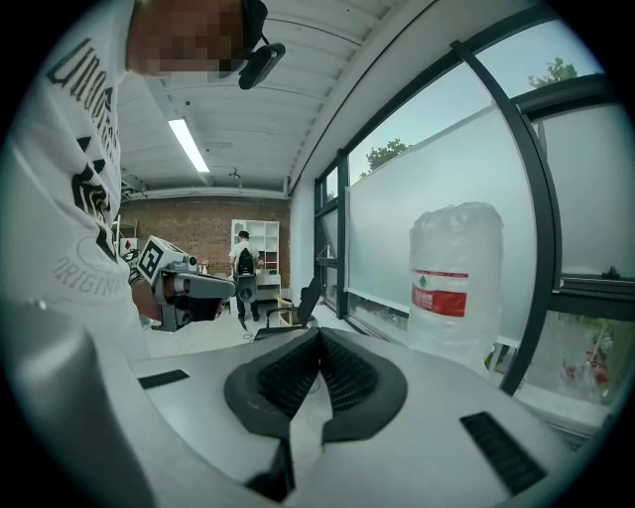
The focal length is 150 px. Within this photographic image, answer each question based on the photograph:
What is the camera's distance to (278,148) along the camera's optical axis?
2075mm

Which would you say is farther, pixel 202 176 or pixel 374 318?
pixel 202 176

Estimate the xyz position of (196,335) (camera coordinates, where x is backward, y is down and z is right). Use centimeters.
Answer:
(-165.0, 118.4, -179.0)

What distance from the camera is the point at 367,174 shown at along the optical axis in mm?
1401

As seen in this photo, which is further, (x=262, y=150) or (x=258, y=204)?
(x=258, y=204)

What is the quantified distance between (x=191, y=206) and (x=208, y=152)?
150.1cm

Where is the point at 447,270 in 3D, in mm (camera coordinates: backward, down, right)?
(-271, 35, 283)

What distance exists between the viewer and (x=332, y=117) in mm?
1294

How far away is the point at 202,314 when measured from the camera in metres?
0.237

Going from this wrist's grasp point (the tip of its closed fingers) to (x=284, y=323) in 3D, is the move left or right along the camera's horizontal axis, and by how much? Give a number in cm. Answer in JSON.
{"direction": "left", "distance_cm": 43.4}

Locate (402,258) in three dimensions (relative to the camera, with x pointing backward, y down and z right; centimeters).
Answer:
(-106.0, 3.0, 62.9)

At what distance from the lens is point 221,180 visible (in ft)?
9.237

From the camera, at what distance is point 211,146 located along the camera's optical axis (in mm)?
1751

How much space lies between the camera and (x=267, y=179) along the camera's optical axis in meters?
3.052

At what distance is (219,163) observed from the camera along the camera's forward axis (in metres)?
2.226

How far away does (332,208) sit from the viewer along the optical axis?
82.35 inches

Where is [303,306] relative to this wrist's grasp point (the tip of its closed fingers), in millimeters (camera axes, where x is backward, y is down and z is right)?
(-1201, 415, -147)

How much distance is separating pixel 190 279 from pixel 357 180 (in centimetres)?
181.1

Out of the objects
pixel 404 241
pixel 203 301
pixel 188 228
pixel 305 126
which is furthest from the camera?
pixel 188 228

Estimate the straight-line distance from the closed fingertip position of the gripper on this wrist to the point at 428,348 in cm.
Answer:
40.1

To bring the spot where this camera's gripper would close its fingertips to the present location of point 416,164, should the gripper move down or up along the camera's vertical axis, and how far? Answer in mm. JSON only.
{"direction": "up", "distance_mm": 702}

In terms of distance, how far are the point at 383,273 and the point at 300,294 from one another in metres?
1.765

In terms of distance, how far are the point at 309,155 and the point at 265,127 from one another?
2.426 ft

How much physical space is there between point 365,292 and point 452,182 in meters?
1.210

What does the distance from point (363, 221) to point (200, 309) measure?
152.1 cm

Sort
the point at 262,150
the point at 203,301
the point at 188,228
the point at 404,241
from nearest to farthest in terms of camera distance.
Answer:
the point at 203,301 < the point at 404,241 < the point at 262,150 < the point at 188,228
